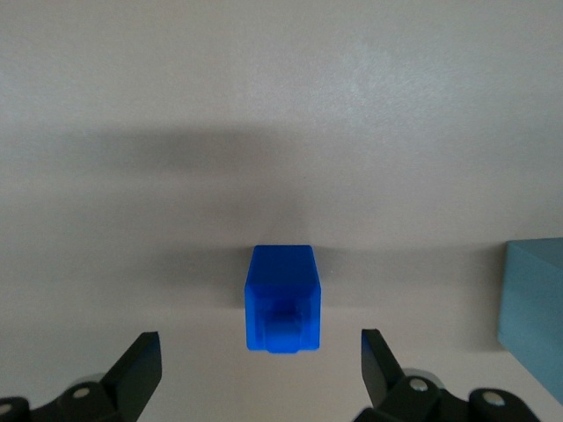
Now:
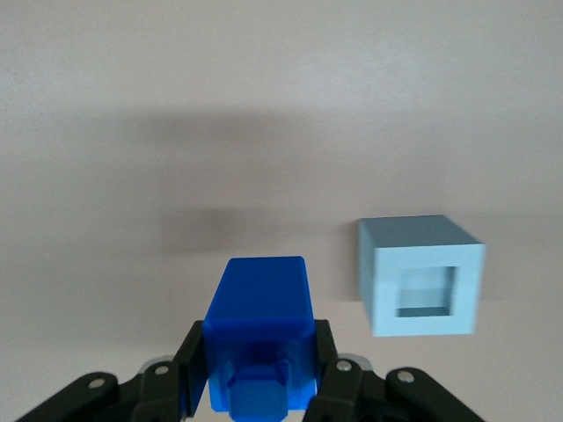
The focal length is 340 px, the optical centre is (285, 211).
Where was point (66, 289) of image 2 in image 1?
[101, 349]
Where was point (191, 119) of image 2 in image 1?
[287, 110]
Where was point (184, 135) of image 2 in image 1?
[276, 133]
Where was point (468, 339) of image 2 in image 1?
out of view
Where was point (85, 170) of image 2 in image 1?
[134, 186]
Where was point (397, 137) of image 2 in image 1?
out of view
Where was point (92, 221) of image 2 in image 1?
[141, 255]
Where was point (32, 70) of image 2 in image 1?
[64, 47]
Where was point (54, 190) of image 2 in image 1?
[89, 214]
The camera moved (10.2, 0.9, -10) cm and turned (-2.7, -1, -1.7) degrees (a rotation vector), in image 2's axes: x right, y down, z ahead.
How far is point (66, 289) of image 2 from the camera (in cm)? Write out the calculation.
In image 1: (101, 349)
Lens distortion: small
Without the rotation = (101, 349) rotated by (2.7, 1, 1.7) degrees = (108, 324)
Shift in x = 108 - 66 = 42 px
Pixels from centre = 108 - 285 = -177 px
Depth = (focal length * move right - pixels from centre * move ahead) / shift = (340 * 10.2 - (-177) * (-10)) / 42 = (3468 - 1770) / 42 = 1698 / 42 = 40.4 cm
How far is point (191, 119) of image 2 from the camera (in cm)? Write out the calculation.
In image 1: (287, 110)
Lens distortion: small
Without the rotation = (287, 110) rotated by (2.7, 1, 1.7) degrees = (296, 92)
Shift in x = 296 - 191 = 105 px
Pixels from centre = 296 - 285 = 11 px
Depth = (focal length * move right - pixels from centre * move ahead) / shift = (340 * 10.2 - 11 * (-10)) / 105 = (3468 - (-110)) / 105 = 3578 / 105 = 34.1 cm
